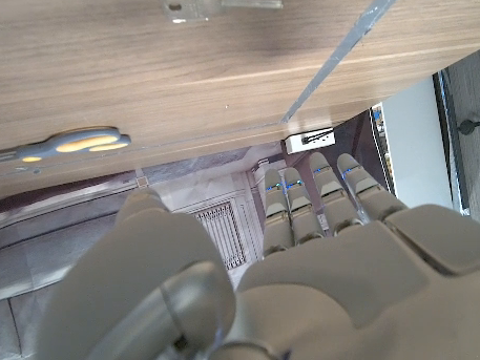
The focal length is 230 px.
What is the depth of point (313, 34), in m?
0.19
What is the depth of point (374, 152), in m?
0.84
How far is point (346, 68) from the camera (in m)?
0.28
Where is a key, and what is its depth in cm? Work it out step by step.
Position in the image: (215, 0)
Edge pixels: (160, 3), (281, 7)
Span in the image = sqrt((281 - 160)^2 + (7 - 3)^2) = 121 px
Physical span: about 6.9 cm
Distance from the camera = focal length * physical span / span in the image = 230 * 6.9 / 121 = 13.1 cm
